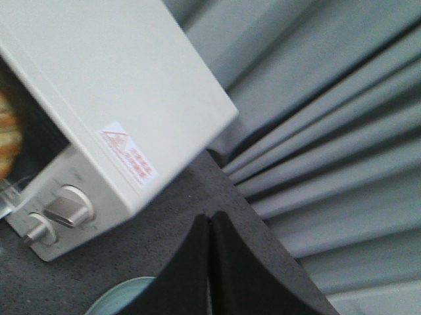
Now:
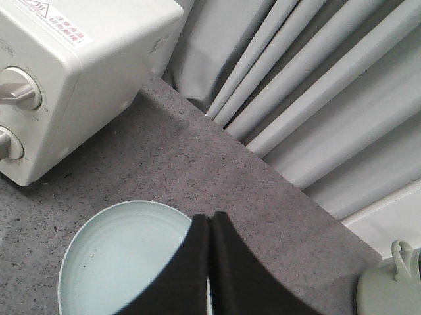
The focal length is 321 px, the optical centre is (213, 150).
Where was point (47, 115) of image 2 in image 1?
[95, 231]
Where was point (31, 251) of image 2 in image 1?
out of view
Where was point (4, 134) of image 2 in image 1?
[45, 227]
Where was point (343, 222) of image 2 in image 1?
[327, 297]
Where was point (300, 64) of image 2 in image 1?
[326, 156]
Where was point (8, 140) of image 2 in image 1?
[45, 230]
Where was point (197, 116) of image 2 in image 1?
[215, 173]
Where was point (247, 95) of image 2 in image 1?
[267, 165]
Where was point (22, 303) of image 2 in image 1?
out of view
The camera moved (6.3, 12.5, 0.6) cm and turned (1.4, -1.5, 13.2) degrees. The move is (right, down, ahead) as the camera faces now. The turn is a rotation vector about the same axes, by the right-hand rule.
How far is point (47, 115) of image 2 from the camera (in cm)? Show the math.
Same point in image 1: (95, 231)
Lens distortion: small
Corrected for the turn = (95, 231) rotated by (-1.4, 1.5, -13.2) degrees = (126, 263)
Parallax in y = 263 - 115 = 148 px
Pixels from centre = 263 - 150 = 113 px
Depth = (focal length · move down - pixels from centre · move ahead) / parallax = (321 · 12.5 - 113 · 0.6) / 148 = (4012.5 - 67.8) / 148 = 3944.7 / 148 = 26.7 cm
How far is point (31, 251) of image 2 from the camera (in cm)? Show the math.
Same point in image 1: out of view, so can't triangulate
Estimated depth ≈ 33.7 cm
